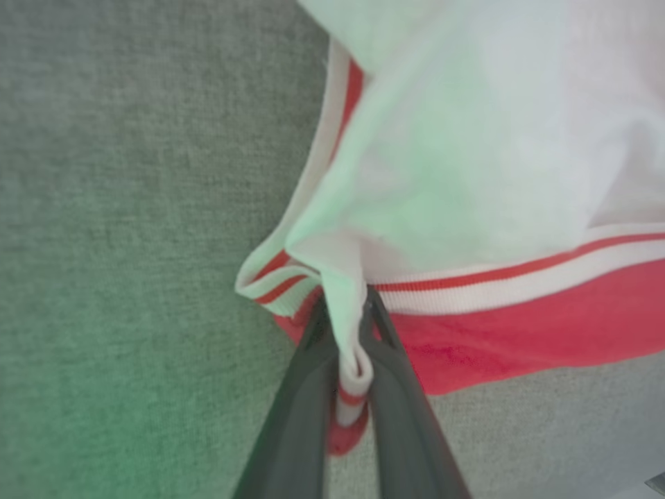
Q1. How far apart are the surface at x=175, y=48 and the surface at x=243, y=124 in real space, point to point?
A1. 2.0 cm.

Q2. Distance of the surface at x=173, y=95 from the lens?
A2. 7.3 cm.

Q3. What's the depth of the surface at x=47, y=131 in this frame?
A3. 6.7 cm.

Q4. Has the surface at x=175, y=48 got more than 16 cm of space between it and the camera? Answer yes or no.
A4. No.

